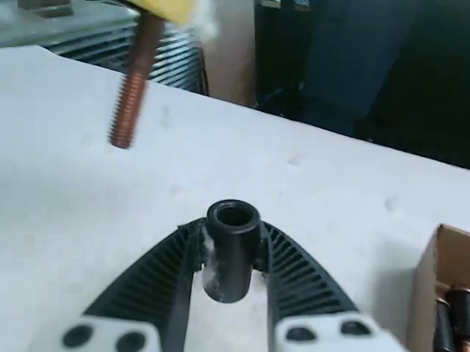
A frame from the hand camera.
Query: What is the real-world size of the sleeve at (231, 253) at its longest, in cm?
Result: 4.1 centimeters
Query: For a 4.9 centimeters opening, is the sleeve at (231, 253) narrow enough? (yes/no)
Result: yes
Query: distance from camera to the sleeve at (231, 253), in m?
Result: 0.117 meters
